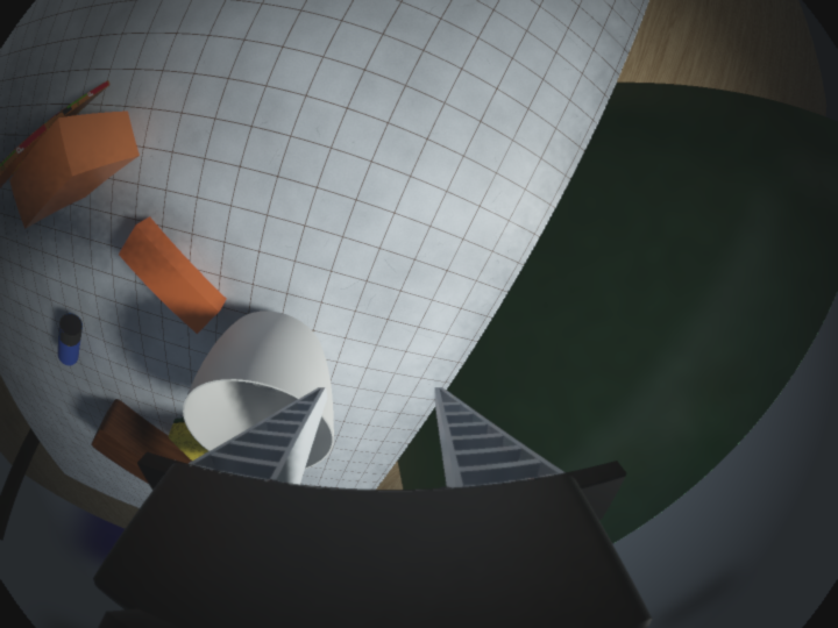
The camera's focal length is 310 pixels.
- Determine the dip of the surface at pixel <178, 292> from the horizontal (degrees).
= 0
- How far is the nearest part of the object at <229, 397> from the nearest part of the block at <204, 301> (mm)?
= 13
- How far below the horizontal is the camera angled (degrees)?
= 55
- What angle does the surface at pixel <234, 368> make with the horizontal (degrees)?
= 90
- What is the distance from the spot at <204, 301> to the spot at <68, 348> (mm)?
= 180
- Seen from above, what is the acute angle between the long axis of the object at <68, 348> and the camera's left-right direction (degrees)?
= 40
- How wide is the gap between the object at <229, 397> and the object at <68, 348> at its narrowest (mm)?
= 153
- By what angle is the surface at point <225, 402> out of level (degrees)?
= 83
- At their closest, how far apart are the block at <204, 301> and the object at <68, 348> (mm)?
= 115
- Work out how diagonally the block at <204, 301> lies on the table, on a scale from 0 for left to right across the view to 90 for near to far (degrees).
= 58
